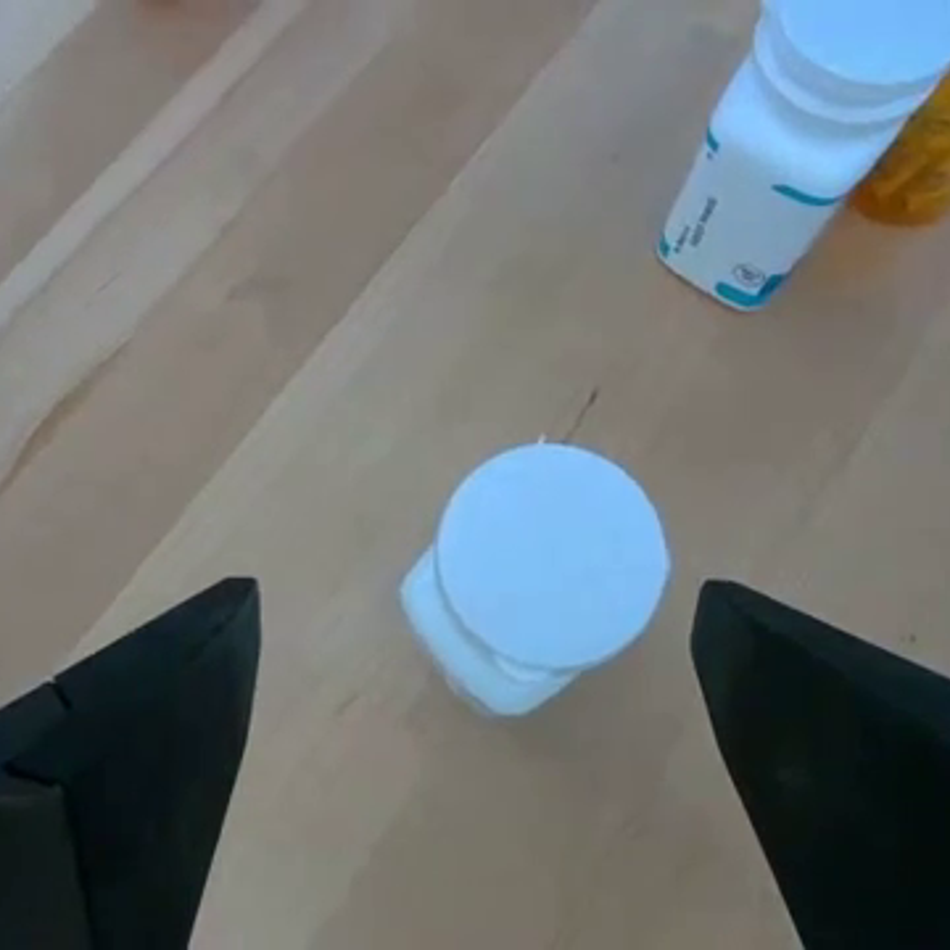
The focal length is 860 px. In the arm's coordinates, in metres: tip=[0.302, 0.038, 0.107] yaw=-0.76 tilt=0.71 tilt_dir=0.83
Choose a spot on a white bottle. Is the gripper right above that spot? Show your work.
White bottle: pixel (851, 56)
Where the gripper would land: (456, 685)
Gap right in the picture ≈ 0.082 m
Gap up in the picture ≈ 0.122 m
Picture right, in the arm's axes = (cos(yaw), sin(yaw)) = (cos(-0.76), sin(-0.76)) = (0.725, -0.689)
Picture up, in the arm's axes = (-sin(yaw), cos(yaw)) = (0.689, 0.725)
Move = gap right * picture right + gap up * picture up = 0.082 * (0.725, -0.689) + 0.122 * (0.689, 0.725) = (0.144, 0.032) m
Target = tip + move = (0.302, 0.038) + (0.144, 0.032) = (0.446, 0.070) m
Distance to move = sqrt(0.144^2 + 0.032^2) = 0.148 m
Lined up (within 0.02 m)? 0.148 >= 0.02, so no
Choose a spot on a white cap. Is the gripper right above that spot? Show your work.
White cap: pixel (552, 555)
Where the gripper would land: (456, 685)
Gap right in the picture ≈ 0.016 m
Gap up in the picture ≈ 0.019 m
Picture right, in the arm's axes = (cos(yaw), sin(yaw)) = (cos(-0.76), sin(-0.76)) = (0.725, -0.689)
Picture up, in the arm's axes = (-sin(yaw), cos(yaw)) = (0.689, 0.725)
Move = gap right * picture right + gap up * picture up = 0.016 * (0.725, -0.689) + 0.019 * (0.689, 0.725) = (0.025, 0.003) m
Target = tip + move = (0.302, 0.038) + (0.025, 0.003) = (0.327, 0.041) m
Distance to move = sqrt(0.025^2 + 0.003^2) = 0.025 m
Lined up (within 0.02 m)? 0.025 >= 0.02, so no
